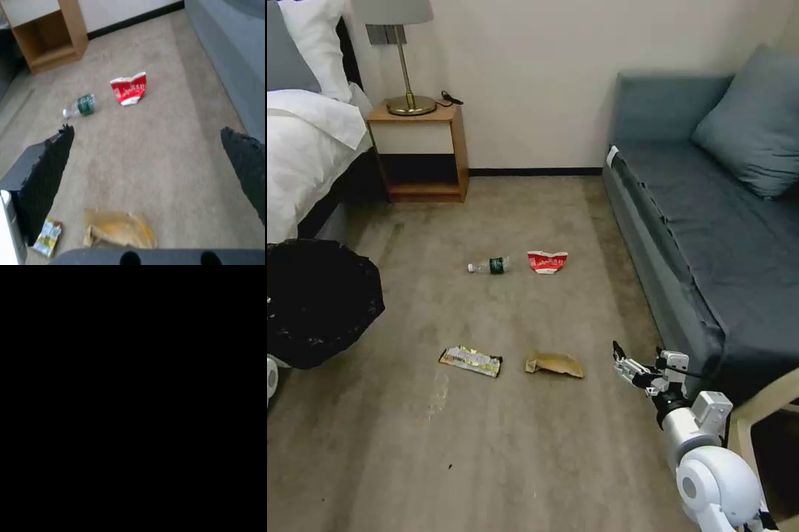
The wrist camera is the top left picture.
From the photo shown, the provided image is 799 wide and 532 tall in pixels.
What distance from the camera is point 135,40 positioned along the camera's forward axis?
1271 mm

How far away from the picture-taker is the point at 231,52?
1.713 ft

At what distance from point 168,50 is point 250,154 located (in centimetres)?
101.4

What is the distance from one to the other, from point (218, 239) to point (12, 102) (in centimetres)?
128.1

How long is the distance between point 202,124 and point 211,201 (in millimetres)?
225

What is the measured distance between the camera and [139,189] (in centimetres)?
52.5

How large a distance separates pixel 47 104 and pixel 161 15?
1031mm

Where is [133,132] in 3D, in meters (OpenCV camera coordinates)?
(0.004, 0.000, 0.683)

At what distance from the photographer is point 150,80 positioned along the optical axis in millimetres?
881

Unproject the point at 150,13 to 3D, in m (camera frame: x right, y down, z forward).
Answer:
(0.149, -0.725, 1.458)

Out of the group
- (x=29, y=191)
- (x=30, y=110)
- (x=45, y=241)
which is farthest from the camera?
(x=30, y=110)

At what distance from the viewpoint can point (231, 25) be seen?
490mm

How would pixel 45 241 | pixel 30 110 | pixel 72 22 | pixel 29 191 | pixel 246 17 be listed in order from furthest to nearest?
pixel 72 22 > pixel 30 110 > pixel 45 241 > pixel 246 17 > pixel 29 191

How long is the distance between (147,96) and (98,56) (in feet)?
2.087

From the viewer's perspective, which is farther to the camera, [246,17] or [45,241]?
[45,241]

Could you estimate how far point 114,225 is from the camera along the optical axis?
1.394ft

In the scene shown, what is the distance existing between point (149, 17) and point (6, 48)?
1096mm

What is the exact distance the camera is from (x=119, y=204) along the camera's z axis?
51.2cm

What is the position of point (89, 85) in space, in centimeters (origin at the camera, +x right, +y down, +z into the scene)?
(-24.7, -20.3, 103.1)

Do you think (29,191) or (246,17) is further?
(246,17)

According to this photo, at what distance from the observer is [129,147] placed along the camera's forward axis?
2.098 ft

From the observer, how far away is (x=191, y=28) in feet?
3.719

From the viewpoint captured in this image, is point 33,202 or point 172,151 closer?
point 33,202
